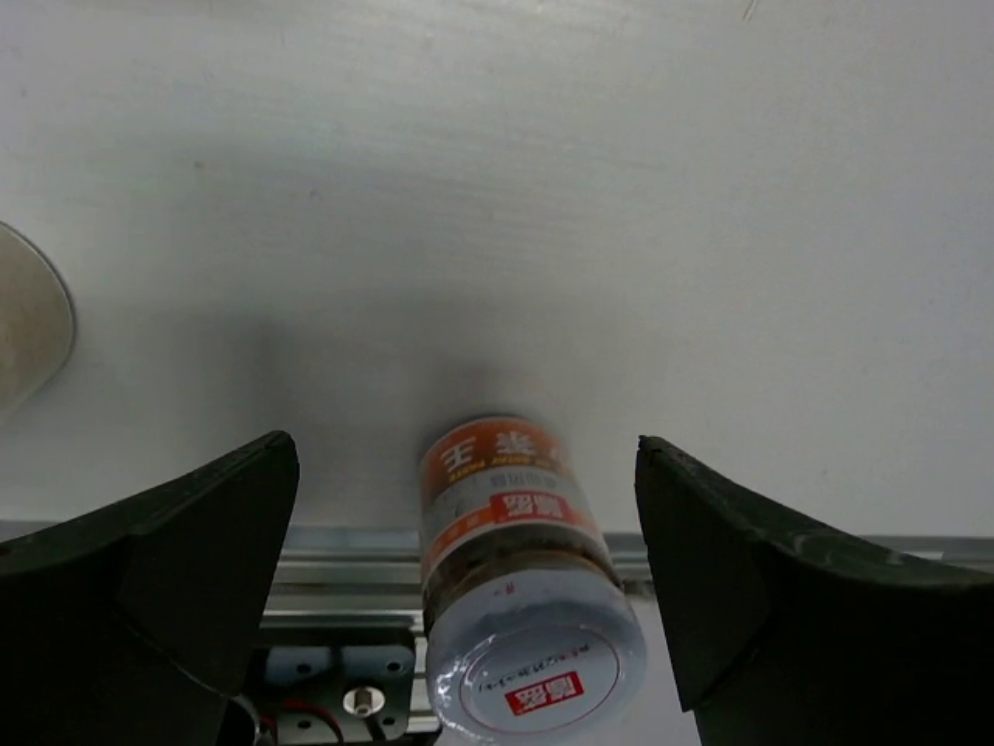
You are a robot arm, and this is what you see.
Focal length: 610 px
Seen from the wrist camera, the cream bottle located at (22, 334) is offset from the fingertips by 0.127 metres left.
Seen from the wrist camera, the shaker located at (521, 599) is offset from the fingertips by 0.015 metres right.
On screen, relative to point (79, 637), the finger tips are higher.
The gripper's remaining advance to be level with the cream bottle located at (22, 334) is 0.036 metres.
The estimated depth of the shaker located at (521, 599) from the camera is 0.155 metres.
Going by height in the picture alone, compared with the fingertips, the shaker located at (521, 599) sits lower.
